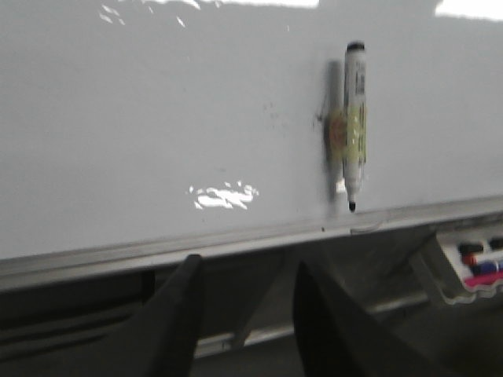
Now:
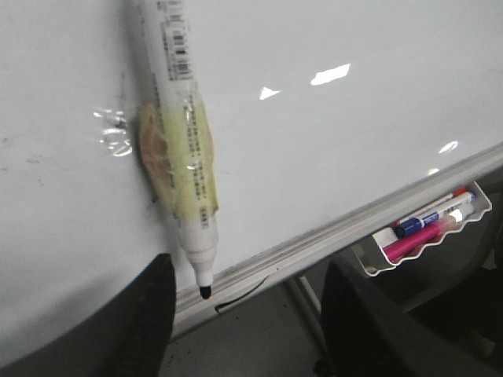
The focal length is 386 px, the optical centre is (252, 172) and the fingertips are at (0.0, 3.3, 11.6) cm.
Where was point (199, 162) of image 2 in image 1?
[361, 134]
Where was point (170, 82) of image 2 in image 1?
[355, 96]
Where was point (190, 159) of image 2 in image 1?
[358, 132]
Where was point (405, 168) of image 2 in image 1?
[479, 181]
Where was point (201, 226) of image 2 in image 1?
[358, 165]
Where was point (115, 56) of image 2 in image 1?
[325, 86]
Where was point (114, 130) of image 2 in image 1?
[317, 121]
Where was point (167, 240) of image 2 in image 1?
[329, 183]
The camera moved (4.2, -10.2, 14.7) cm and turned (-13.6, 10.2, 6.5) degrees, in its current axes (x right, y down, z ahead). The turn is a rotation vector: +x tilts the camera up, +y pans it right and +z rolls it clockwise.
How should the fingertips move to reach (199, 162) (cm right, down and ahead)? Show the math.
Match in image 1: (361, 134)
Lens distortion: small
With the camera's turn undone = (361, 134) rotated by (13.6, -10.2, -6.5) degrees = (283, 32)
Parallax in y = 32 − 162 = -130 px
Pixels from centre = 32 − 172 = -140 px
Depth = (focal length × move down − pixels from centre × move ahead) ÷ parallax = (386 × (-10.2) − (-140) × 14.7) ÷ (-130) = (-3937.2 − (-2058)) ÷ (-130) = -1879.2 ÷ (-130) = 14.5 cm
Right of the camera = (x − centre x) × depth ÷ focal length = (199 − 252) × 14.5 ÷ 386 = -2.0 cm
Down from the camera = (y − centre y) × depth ÷ focal length = (162 − 172) × 14.5 ÷ 386 = -0.4 cm
Offset = (right, down, depth) − fingertips = (-2.0, -0.4, 14.5) − (0.0, 3.3, 11.6) = (-2.0, -3.7, 2.9) cm
Between the fingers? no
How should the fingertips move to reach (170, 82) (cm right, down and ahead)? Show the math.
Match in image 1: (355, 96)
Lens distortion: small
With the camera's turn undone = (355, 96) rotated by (13.6, -10.2, -6.5) degrees = (274, -10)
Parallax in x = 274 − 170 = 104 px
Pixels from centre = 274 − 252 = 22 px
Depth = (focal length × move right − pixels from centre × move ahead) ÷ parallax = (386 × 4.2 − 22 × 14.7) ÷ 104 = (1621.2 − 323.4) ÷ 104 = 1297.8 ÷ 104 = 12.5 cm
Right of the camera = (x − centre x) × depth ÷ focal length = (170 − 252) × 12.5 ÷ 386 = -2.7 cm
Down from the camera = (y − centre y) × depth ÷ focal length = (82 − 172) × 12.5 ÷ 386 = -2.9 cm
Offset = (right, down, depth) − fingertips = (-2.7, -2.9, 12.5) − (0.0, 3.3, 11.6) = (-2.7, -6.2, 0.9) cm
Between the fingers? no
